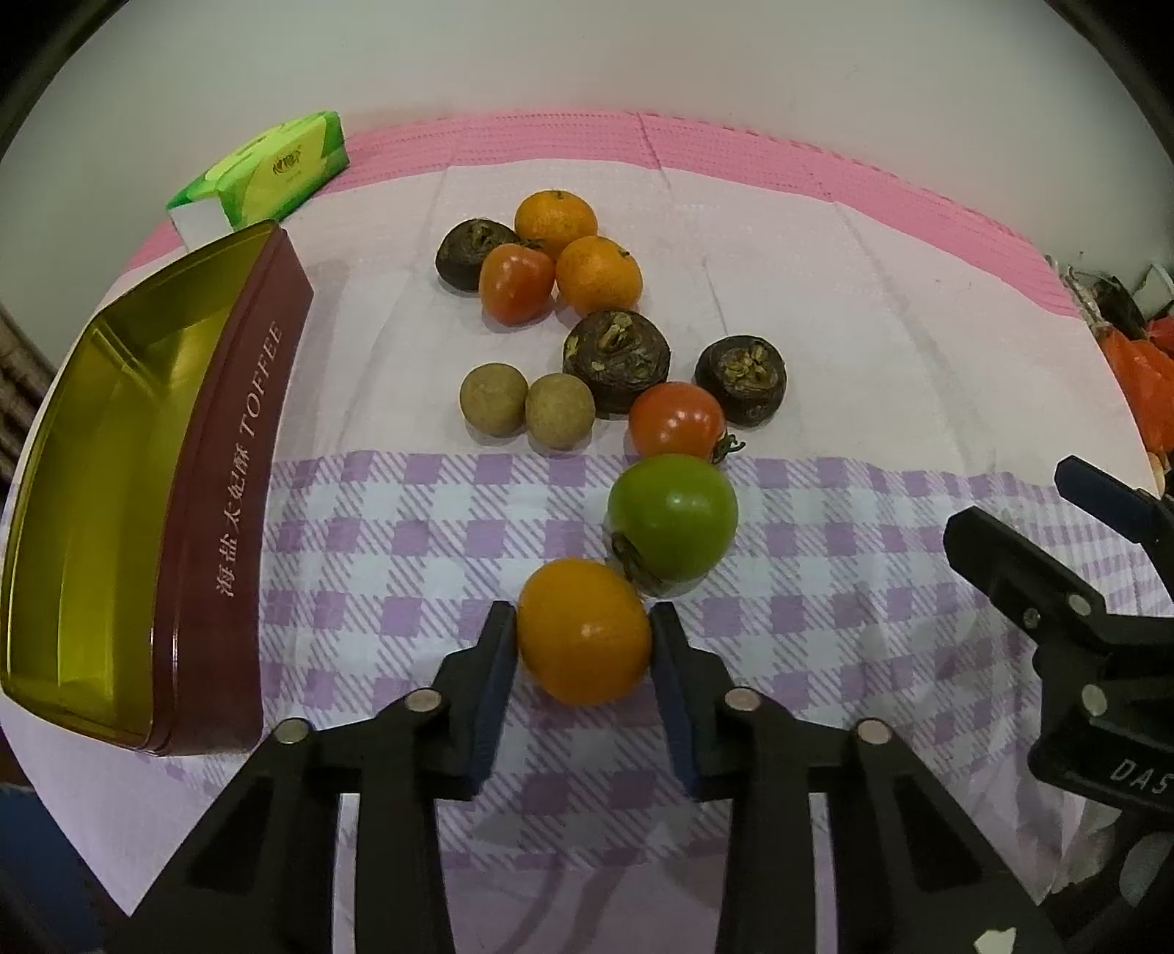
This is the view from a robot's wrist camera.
[request] From the viewpoint of someone facing the lens, which side is the smooth orange fruit at (x=584, y=632) on when compared to the green tissue pack at (x=261, y=177), right or left?
[reply] Left
[request] Sliding the open maroon toffee tin at (x=243, y=456) straight sideways out of the frame, which way is the shorter trip, left or right?
[reply] Left
[request] A sideways reach starts at the green tissue pack at (x=261, y=177) and ends at the smooth orange fruit at (x=584, y=632). Which image direction is that, right or left?
[reply] Right
[request] Which is safer from a crop that removes the top part of the photo, the green tomato at (x=672, y=514) or the green tissue pack at (x=261, y=177)?
[reply] The green tomato
[request] Under the rule 'ignore the green tissue pack at (x=261, y=177) unless it is the farther of it and the green tomato at (x=672, y=514) from the lens', is the green tissue pack at (x=261, y=177) ignored?
[reply] No
[request] Would panning the wrist camera slightly right bring the open maroon toffee tin at (x=243, y=456) nearer the image centre?
[reply] No
